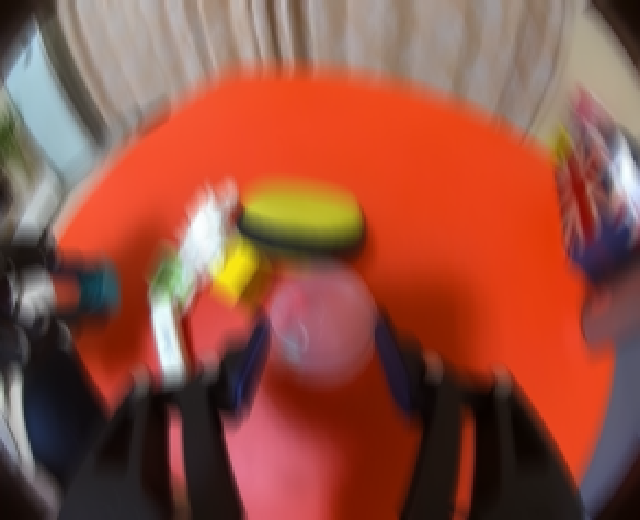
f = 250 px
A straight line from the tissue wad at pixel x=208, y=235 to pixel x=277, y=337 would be 80 millimetres long.
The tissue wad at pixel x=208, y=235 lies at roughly 148 millimetres from the camera.
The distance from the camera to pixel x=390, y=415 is 120 millimetres.
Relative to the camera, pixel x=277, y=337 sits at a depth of 120 millimetres.
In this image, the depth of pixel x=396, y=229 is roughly 179 millimetres.
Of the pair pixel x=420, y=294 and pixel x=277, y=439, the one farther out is pixel x=420, y=294.
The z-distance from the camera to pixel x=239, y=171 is 220 millimetres.
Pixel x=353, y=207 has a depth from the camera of 139 millimetres.
